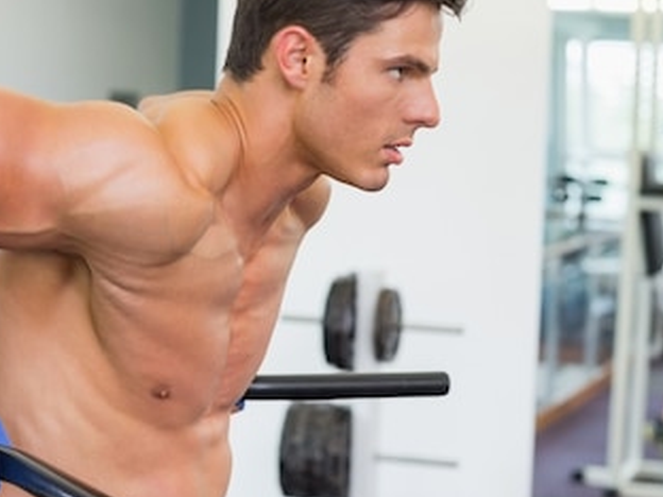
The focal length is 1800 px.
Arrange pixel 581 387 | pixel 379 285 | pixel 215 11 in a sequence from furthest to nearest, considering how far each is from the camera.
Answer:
pixel 215 11 → pixel 581 387 → pixel 379 285

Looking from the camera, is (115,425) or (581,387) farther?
(581,387)

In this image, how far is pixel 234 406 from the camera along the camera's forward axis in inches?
72.6

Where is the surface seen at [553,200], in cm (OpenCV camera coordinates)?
(56, -12, 449)

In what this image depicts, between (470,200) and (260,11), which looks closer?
(260,11)

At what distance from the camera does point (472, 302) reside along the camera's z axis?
3.94m

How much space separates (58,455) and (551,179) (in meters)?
3.04

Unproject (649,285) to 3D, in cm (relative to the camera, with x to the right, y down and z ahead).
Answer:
(97, 11, 550)

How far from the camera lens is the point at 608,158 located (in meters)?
4.81

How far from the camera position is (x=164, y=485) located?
1686mm

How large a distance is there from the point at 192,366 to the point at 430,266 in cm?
236

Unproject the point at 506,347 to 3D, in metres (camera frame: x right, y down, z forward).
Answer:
(0.38, 0.22, 3.93)

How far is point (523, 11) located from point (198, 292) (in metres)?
2.41

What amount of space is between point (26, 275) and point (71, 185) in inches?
6.5

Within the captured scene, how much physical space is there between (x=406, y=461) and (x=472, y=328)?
0.37 metres

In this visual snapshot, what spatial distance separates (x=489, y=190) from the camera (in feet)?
12.9

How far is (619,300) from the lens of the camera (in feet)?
17.1

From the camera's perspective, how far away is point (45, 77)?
5364 millimetres

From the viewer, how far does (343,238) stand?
4.01 m

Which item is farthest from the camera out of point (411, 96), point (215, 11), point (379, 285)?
point (215, 11)

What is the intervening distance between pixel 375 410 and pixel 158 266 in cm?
210

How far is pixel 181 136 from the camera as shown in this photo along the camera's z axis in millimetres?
1558

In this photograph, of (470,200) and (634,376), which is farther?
(634,376)
